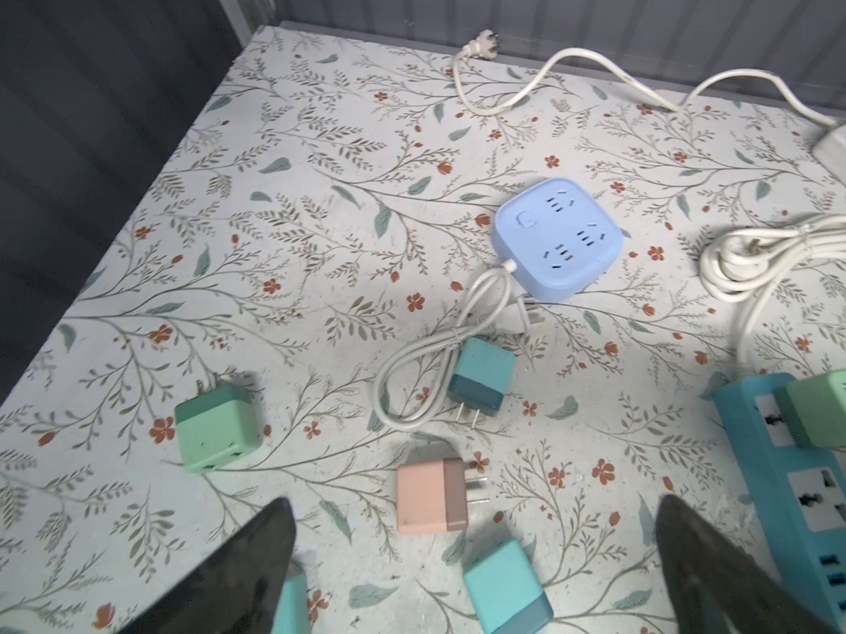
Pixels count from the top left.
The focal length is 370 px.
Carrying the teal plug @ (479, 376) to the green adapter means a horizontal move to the right in the frame.
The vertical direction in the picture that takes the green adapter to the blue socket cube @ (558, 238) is up.
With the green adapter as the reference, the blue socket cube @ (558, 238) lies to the left in the picture.
